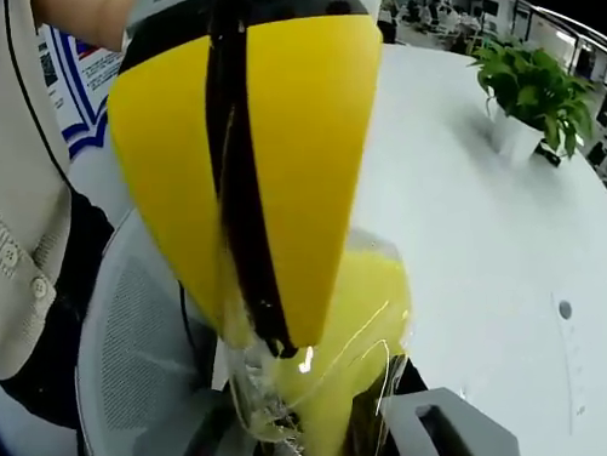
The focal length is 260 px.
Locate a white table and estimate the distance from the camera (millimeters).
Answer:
(505,246), 365 millimeters

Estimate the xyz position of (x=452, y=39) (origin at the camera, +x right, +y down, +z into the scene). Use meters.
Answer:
(3.021, -3.938, 3.557)

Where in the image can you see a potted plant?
[536, 89]

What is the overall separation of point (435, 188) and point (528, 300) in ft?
0.958

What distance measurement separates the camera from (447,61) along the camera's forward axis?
42.31 inches

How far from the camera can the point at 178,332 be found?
0.320m

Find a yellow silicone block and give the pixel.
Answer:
(354, 331)

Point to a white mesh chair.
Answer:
(136, 349)

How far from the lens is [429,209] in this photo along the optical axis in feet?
1.436

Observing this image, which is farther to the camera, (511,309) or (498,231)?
(498,231)

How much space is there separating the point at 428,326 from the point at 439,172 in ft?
1.128

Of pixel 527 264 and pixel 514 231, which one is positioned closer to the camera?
pixel 527 264

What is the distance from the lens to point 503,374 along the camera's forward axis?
0.785 ft

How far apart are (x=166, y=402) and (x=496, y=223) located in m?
0.631

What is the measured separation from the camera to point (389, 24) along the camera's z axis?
70.54 inches

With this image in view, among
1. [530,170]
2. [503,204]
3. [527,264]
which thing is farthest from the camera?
[530,170]

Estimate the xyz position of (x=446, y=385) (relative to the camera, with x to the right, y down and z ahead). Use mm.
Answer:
(184, 214, 255)

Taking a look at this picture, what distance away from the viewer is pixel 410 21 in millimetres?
3915

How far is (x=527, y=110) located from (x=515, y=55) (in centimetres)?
14.0

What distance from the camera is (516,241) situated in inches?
14.43

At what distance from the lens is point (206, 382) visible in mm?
298
